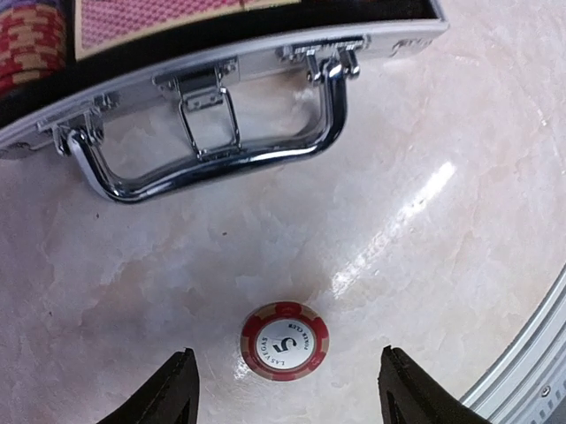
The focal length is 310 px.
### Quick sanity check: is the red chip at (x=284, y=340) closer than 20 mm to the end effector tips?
No.

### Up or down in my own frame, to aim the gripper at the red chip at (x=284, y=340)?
Down.

